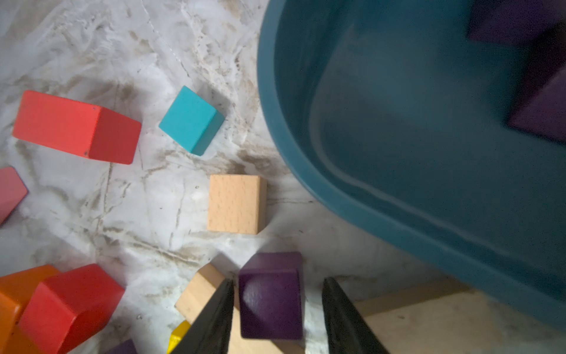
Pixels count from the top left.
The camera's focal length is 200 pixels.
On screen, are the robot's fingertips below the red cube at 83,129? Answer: yes
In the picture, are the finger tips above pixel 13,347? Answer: yes
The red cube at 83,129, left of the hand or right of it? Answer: left
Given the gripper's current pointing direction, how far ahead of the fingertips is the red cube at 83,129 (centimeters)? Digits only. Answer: 5.1
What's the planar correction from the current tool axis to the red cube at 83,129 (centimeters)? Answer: left 11.6, up 5.9
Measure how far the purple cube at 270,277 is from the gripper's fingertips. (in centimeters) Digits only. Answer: 1.5
